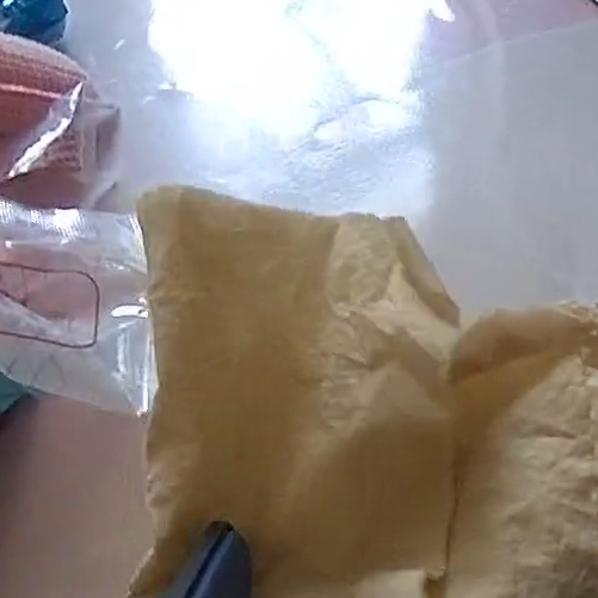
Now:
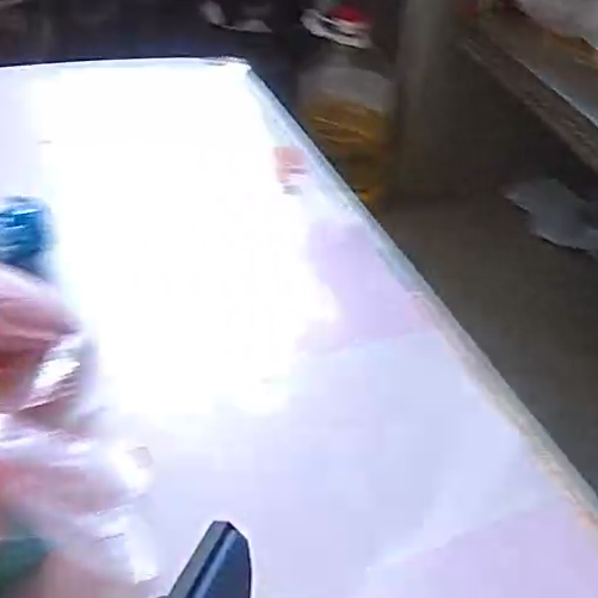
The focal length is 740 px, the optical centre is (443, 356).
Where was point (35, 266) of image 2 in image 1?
[37, 37]
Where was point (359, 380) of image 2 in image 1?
[501, 84]
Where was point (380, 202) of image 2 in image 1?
hidden
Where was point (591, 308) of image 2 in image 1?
out of view
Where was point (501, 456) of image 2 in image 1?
out of view
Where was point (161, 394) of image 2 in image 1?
[212, 145]
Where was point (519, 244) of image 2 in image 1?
out of view
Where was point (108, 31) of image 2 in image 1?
out of view
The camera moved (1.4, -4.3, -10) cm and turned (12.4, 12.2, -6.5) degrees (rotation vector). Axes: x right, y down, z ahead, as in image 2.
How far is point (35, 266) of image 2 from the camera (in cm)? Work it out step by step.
Same point in image 1: (37, 37)
Lens distortion: too large to triangulate
Estimated depth ≈ 31.3 cm
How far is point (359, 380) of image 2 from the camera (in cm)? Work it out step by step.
Same point in image 1: (501, 84)
Lens distortion: too large to triangulate
Estimated depth ≈ 31.4 cm
